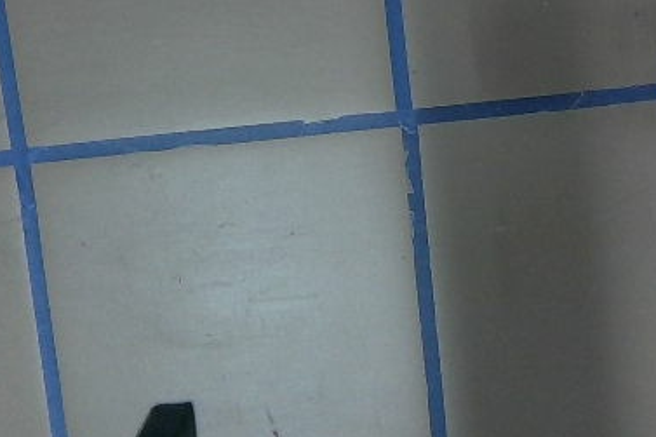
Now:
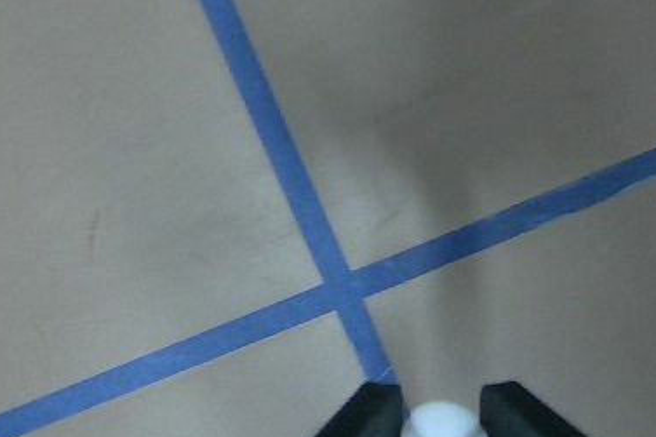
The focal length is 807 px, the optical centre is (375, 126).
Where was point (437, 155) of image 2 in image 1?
[87, 100]
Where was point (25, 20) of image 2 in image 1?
out of view
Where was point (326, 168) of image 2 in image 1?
[28, 89]
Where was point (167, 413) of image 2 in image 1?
out of view
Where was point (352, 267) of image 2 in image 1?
[27, 145]
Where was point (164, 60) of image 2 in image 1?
out of view
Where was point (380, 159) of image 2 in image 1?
[57, 93]
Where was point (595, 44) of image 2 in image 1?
[182, 68]
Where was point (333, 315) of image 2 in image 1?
[10, 168]
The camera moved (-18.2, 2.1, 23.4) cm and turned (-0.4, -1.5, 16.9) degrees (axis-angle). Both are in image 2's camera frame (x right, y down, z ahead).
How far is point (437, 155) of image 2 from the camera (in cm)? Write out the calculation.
Same point in image 1: (87, 100)
Lens distortion: small
Without the rotation = (87, 100) rotated by (0.4, 1.5, -16.9) degrees = (114, 176)
Disparity in x = 114 - 437 = -323 px
Pixels from centre = 114 - 375 = -261 px
Depth = (focal length · move right - pixels from centre · move ahead) / disparity = (807 · (-18.2) - (-261) · 23.4) / (-323) = (-14687.4 - (-6107.4)) / (-323) = -8580 / (-323) = 26.6 cm
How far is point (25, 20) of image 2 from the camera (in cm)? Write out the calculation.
Same point in image 1: out of view, so can't triangulate
Depth ≈ 26.3 cm
